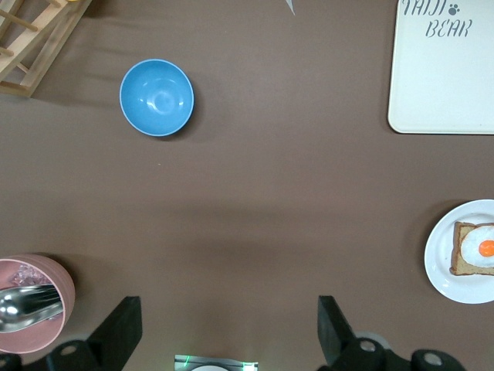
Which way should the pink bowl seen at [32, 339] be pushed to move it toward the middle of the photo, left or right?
right
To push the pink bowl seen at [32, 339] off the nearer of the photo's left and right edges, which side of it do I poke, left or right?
right
